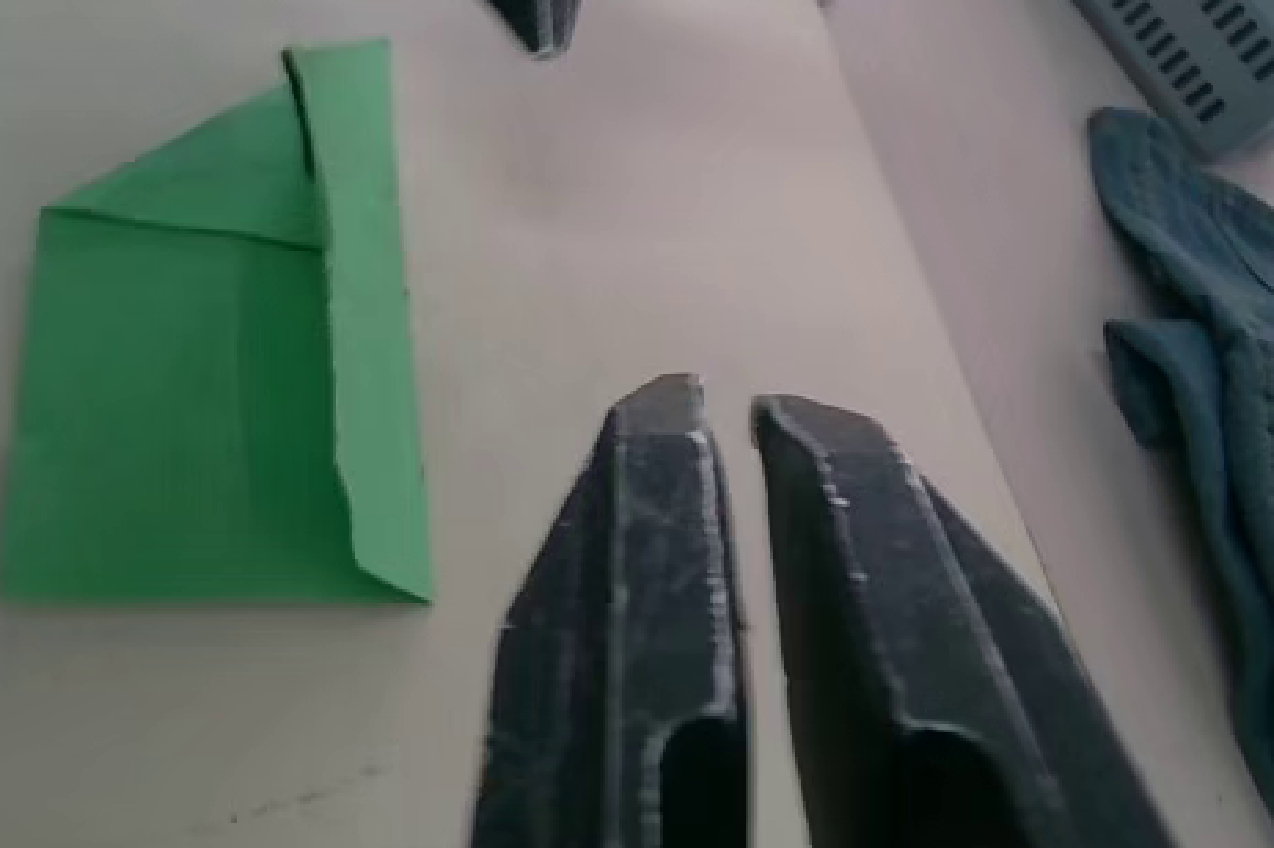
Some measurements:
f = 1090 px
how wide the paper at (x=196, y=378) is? 7.0 centimetres.
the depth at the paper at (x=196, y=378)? 19.5 centimetres.
